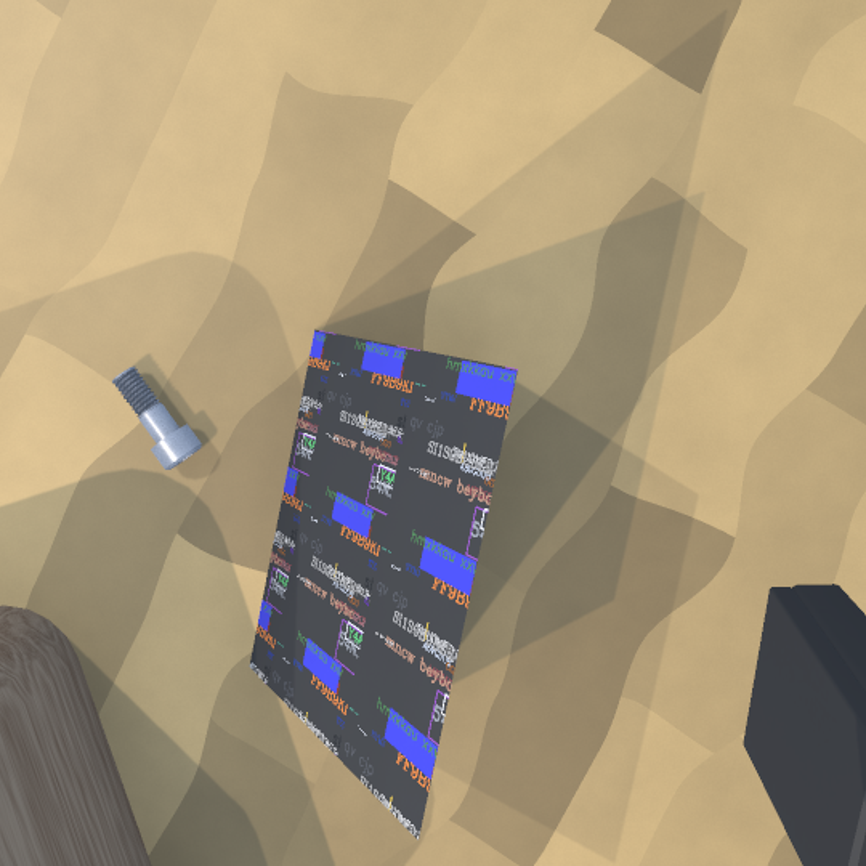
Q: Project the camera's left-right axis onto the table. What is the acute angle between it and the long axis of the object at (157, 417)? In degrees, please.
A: 55
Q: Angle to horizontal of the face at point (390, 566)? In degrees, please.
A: 59
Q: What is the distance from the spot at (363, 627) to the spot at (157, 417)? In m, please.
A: 0.130
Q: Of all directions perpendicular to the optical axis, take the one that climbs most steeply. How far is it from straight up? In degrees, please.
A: 86
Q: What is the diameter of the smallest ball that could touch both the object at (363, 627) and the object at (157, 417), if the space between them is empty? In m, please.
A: 0.038
